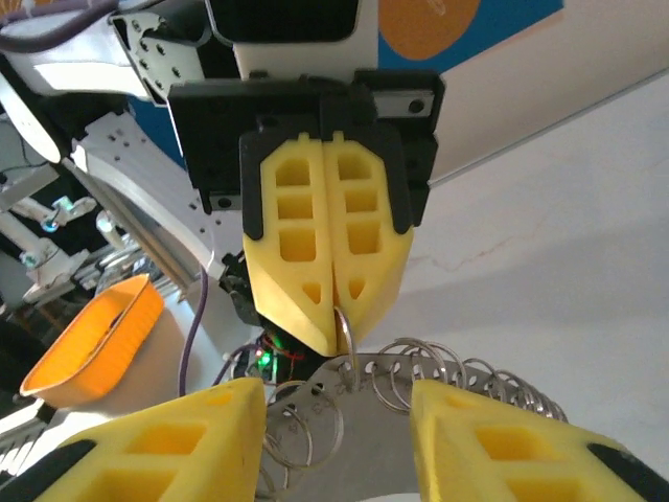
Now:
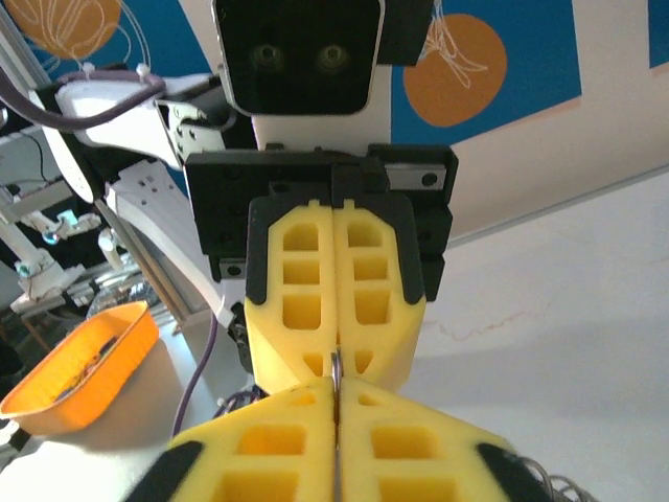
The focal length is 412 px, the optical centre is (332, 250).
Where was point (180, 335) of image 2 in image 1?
[184, 302]
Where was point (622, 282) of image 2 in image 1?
[610, 194]
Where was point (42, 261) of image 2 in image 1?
[46, 250]
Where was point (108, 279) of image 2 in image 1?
[112, 260]
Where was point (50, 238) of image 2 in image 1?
[50, 227]
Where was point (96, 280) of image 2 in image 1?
[101, 262]
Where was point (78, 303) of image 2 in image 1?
[87, 287]
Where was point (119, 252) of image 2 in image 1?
[120, 233]
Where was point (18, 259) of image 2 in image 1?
[22, 251]
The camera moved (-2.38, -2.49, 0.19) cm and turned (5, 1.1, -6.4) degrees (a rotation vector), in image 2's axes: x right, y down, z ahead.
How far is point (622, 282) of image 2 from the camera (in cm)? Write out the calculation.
Same point in image 1: (610, 194)
Lens distortion: small
Corrected for the turn = (610, 194) rotated by (-5, -1.1, 6.4) degrees = (600, 261)
Disparity in x = 600 - 622 = -22 px
Pixels from centre = 600 - 332 = 268 px
Depth = (focal length · move right - pixels from centre · move ahead) / disparity = (412 · (-2.38) - 268 · 0.19) / (-22) = (-980.56 - 50.92) / (-22) = -1031.48 / (-22) = 46.9 cm
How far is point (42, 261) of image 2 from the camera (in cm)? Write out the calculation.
Same point in image 1: (46, 250)
Lens distortion: small
Corrected for the turn = (46, 250) rotated by (-5, -1.1, 6.4) degrees = (34, 253)
Disparity in x = 34 - 42 = -8 px, too small to triangulate
Estimated depth ≈ 114.8 cm
